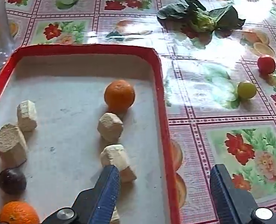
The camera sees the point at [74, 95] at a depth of 10.8 inches.
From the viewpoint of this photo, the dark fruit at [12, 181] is 6.9 inches away.
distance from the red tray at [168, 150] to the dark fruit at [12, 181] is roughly 5.8 inches
